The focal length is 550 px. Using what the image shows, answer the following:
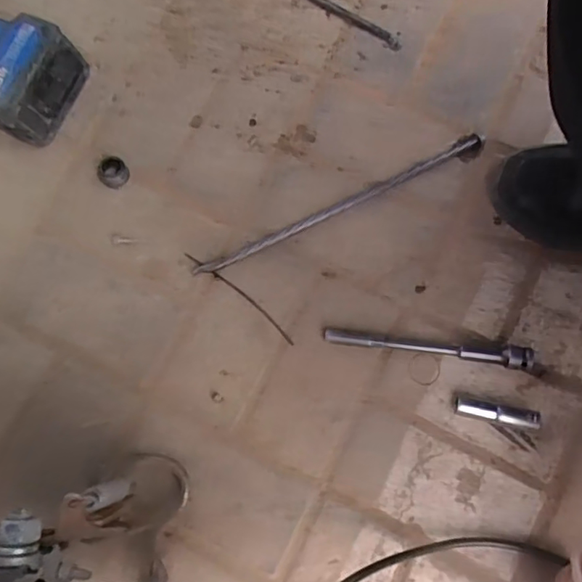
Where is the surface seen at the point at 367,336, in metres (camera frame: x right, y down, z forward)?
(0.077, 0.045, 0.549)

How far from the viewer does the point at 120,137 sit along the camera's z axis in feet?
2.02

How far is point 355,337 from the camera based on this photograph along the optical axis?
1.800 ft

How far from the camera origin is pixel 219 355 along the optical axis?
56.3 centimetres

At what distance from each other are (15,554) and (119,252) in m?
0.34

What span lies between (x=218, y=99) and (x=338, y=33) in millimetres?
155

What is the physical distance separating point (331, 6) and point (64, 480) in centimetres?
58.0

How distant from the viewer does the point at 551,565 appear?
1.621 feet

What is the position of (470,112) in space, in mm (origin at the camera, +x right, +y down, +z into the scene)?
(196, -195, 589)

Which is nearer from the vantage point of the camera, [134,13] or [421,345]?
[421,345]

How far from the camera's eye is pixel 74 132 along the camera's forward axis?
625 mm

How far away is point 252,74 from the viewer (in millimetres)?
619

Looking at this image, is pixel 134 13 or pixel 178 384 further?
pixel 134 13

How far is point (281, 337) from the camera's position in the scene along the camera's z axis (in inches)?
22.13

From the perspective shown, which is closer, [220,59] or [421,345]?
[421,345]

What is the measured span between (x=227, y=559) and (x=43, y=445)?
214 mm

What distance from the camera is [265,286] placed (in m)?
0.57

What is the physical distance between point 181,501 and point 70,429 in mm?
133

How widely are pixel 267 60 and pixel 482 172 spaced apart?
0.27 meters

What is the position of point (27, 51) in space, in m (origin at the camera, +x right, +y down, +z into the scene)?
(-0.256, -0.233, 0.548)

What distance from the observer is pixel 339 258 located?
1.881 ft
